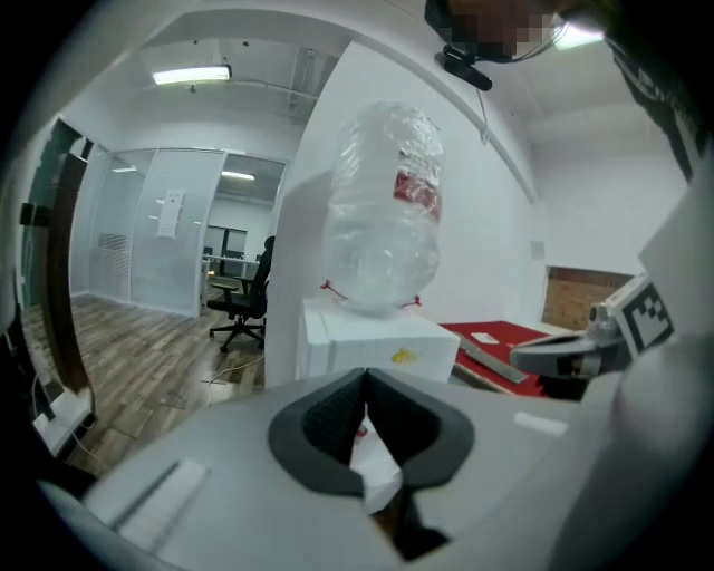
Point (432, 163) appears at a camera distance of 265 mm.
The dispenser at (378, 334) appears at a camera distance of 243 mm.
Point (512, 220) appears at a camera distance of 1054 mm.
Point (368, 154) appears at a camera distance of 258 mm.
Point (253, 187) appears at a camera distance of 3605 mm.
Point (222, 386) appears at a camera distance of 879 mm.
